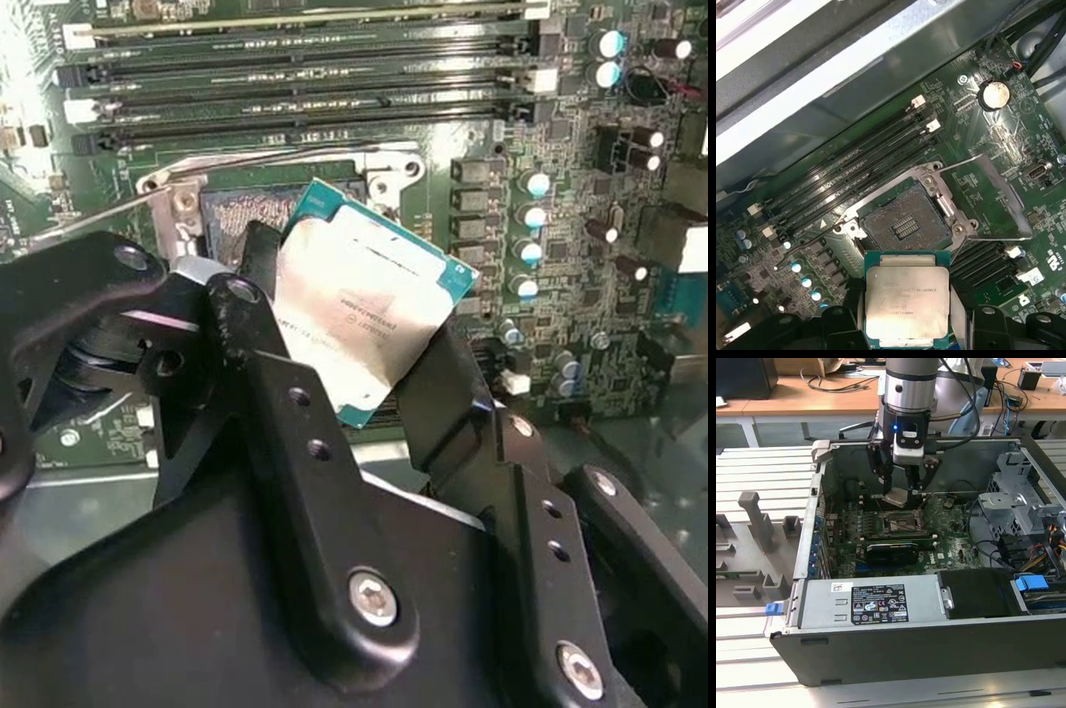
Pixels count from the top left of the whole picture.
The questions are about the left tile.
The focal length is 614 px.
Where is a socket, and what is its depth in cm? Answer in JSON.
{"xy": [225, 222], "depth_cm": 22.3}
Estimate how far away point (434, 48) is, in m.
0.20
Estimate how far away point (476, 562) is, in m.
0.09
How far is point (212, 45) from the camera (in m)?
0.20
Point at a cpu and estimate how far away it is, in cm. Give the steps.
Position in the image: (365, 315)
Edges: (280, 247), (419, 354)
Span in the image = √((419 − 280)² + (354 − 247)²) = 175 px
Actual span ≈ 4.3 cm
Distance = focal length × actual span / span in the image = 614 × 4.3 / 175 = 15.1 cm
